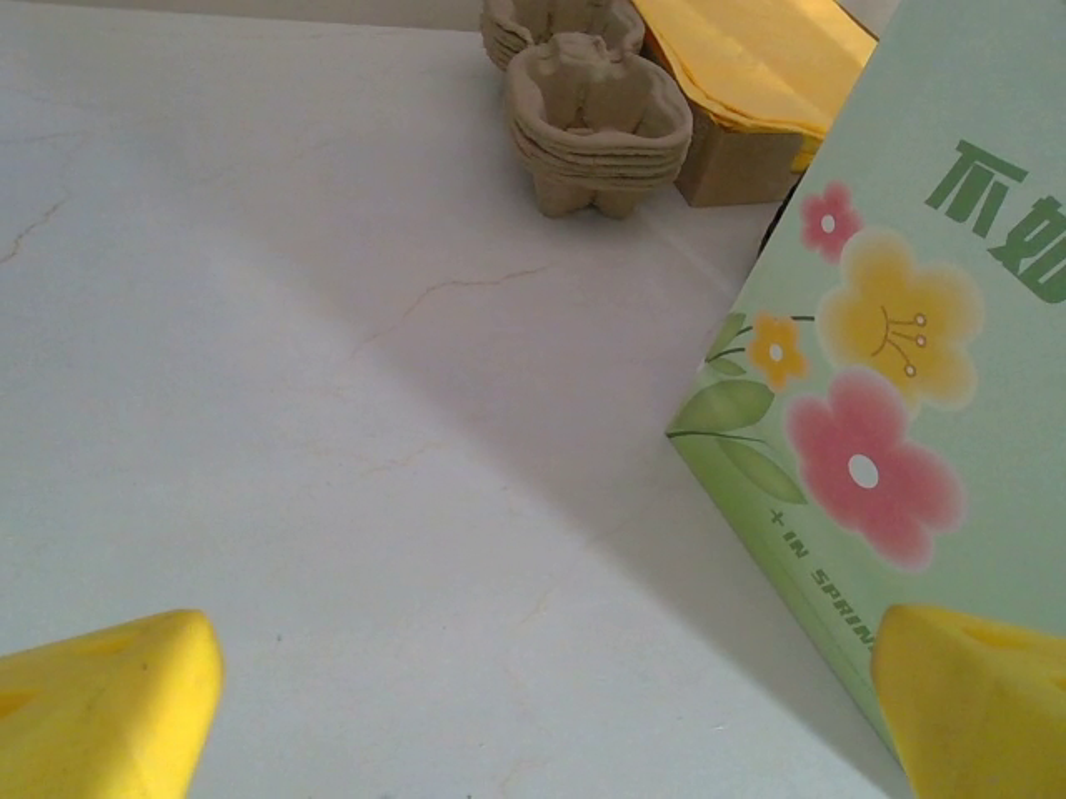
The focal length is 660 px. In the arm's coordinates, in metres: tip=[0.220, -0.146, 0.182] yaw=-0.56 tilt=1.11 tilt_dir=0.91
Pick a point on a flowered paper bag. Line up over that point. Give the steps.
Flowered paper bag: pixel (871, 423)
Where the gripper would land: (452, 790)
Error right in the image ≈ 0.120 m
Error up in the image ≈ 0.092 m
Image right, in the arm's axes = (cos(yaw), sin(yaw)) = (cos(-0.56), sin(-0.56)) = (0.847, -0.531)
Image up, in the arm's axes = (-sin(yaw), cos(yaw)) = (0.531, 0.847)
Move = error right × image right + error up × image up = 0.120 × (0.847, -0.531) + 0.092 × (0.531, 0.847) = (0.150, 0.014) m
Target = tip + move = (0.220, -0.146) + (0.150, 0.014) = (0.370, -0.132) m
Distance to move = √(0.150² + 0.014²) = 0.151 m
Lined up to begin with (within 0.02 m)? 0.151 ≥ 0.02, so no
